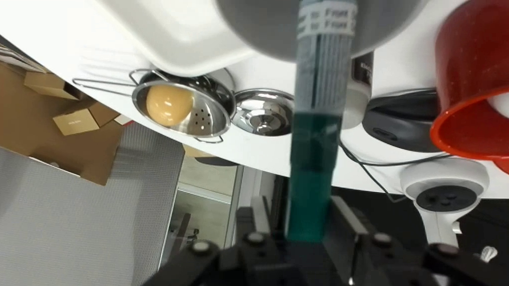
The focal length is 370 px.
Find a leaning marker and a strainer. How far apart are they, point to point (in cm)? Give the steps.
Leaning marker: pixel (317, 122), depth ~ 13.7 cm
Strainer: pixel (206, 118), depth ~ 37.7 cm
Offset in the image plane ~ 6.9 cm
Depth offset = 37.7 - 13.7 = 24.0 cm
Straight-line distance = sqrt(offset in the image plane**2 + depth offset**2) = sqrt(6.9**2 + 24.0**2) = 25.0 cm
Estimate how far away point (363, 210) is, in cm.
80.2
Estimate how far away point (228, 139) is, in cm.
48.0
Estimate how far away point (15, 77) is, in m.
0.70
